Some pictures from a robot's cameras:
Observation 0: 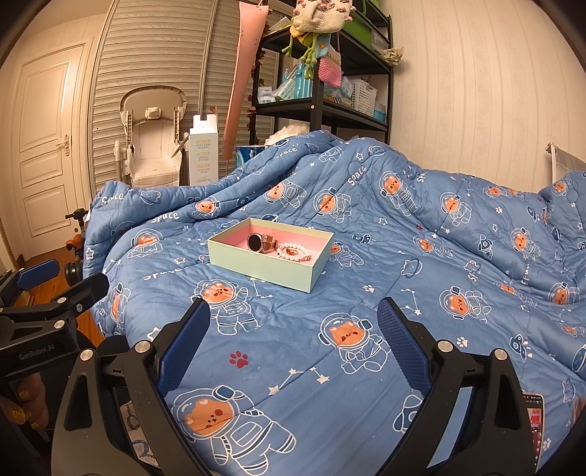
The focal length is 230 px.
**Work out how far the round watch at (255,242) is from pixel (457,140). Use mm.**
Looks like 1346 millimeters.

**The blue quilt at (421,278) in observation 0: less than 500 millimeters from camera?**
yes

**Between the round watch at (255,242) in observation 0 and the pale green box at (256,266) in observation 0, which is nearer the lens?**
It's the pale green box.

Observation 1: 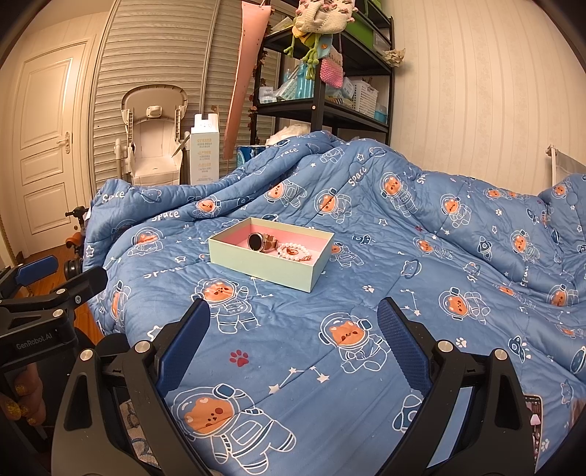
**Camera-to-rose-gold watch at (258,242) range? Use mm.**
I'd say 448 millimeters.

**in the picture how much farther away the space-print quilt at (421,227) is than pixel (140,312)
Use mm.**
The gap is 312 millimeters.

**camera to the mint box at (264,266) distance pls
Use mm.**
About 358 millimeters from the camera.

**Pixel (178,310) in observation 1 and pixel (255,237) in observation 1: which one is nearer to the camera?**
That's pixel (178,310) in observation 1.

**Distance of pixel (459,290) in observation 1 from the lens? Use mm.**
Close to 336 millimeters.

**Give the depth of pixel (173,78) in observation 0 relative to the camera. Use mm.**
That's 1163 millimeters.

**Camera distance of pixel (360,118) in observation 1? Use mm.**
1059 millimeters.

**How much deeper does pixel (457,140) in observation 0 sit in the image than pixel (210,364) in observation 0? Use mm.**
803 millimeters, approximately.

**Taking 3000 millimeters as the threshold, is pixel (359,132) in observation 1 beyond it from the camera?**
no

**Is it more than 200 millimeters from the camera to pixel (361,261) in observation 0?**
yes

